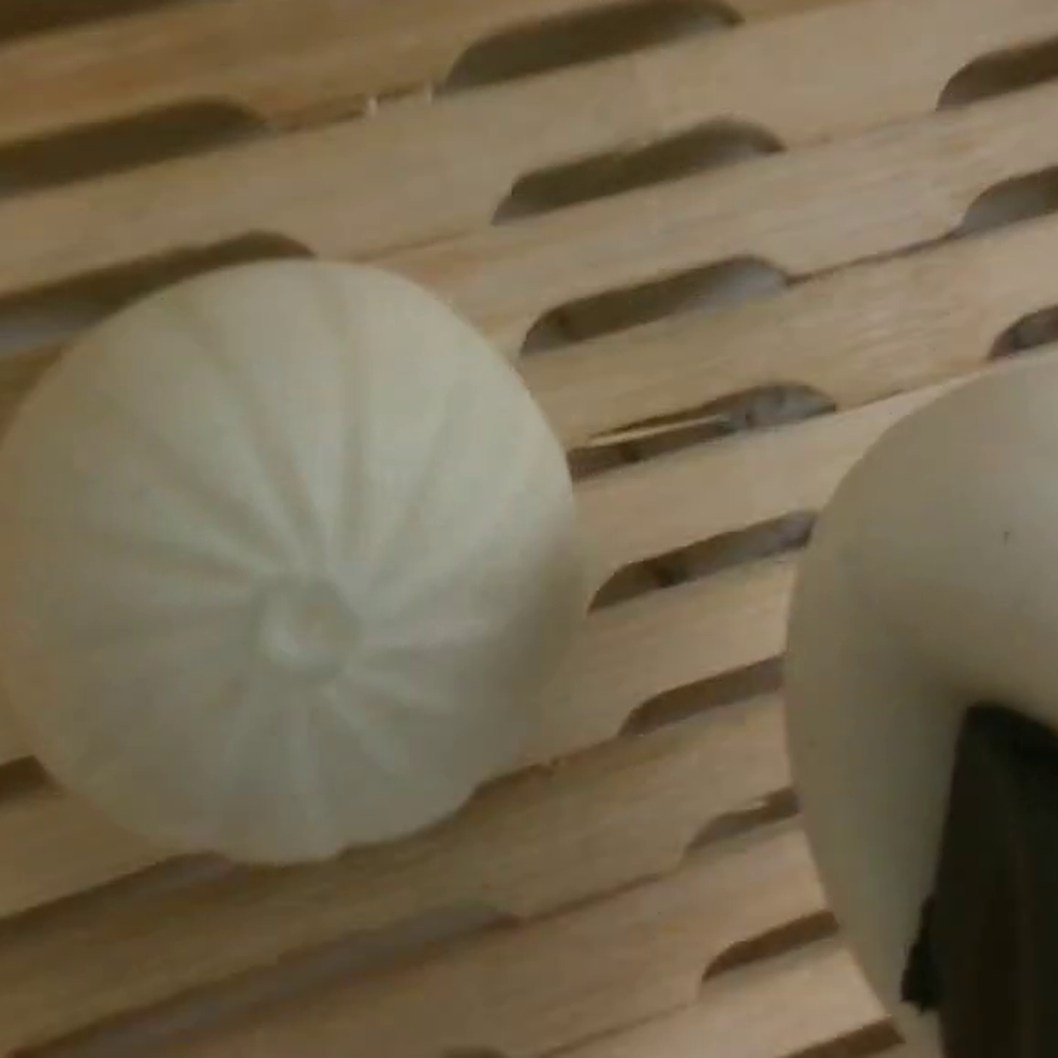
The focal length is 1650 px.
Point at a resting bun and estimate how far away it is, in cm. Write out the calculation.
Location: (280, 556)
Edge pixels: (195, 279), (360, 844)
Span in pixels = √((360 − 195)² + (844 − 279)²) = 589 px
Actual span ≈ 4.8 cm
Distance = focal length × actual span / span in pixels = 1650 × 4.8 / 589 = 13.4 cm
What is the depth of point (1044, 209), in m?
0.18
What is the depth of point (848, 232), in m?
0.18
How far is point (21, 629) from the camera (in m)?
0.13
